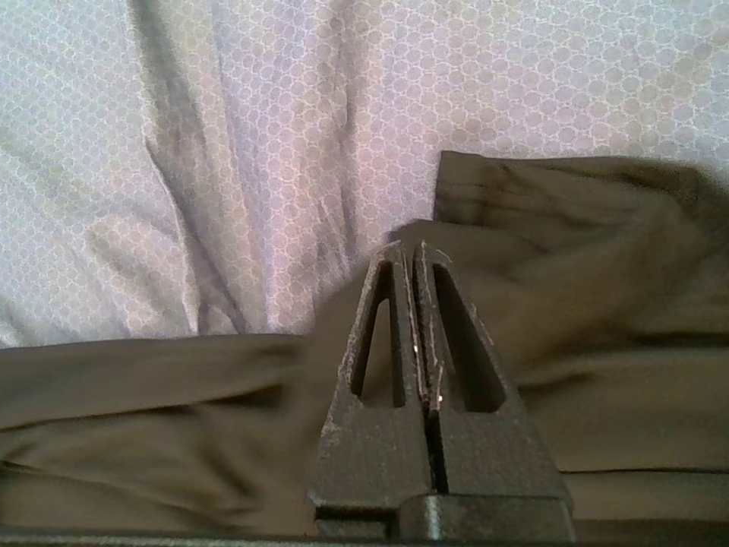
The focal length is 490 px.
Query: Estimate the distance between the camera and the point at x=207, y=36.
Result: 274 mm
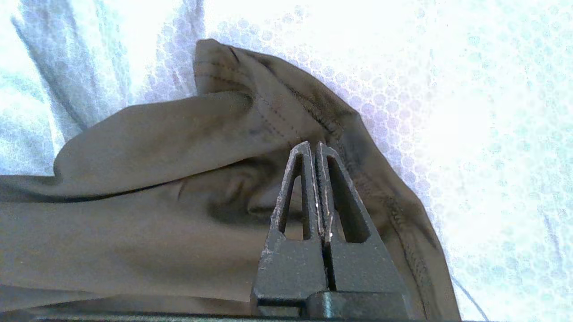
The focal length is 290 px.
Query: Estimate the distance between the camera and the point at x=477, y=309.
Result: 177 mm
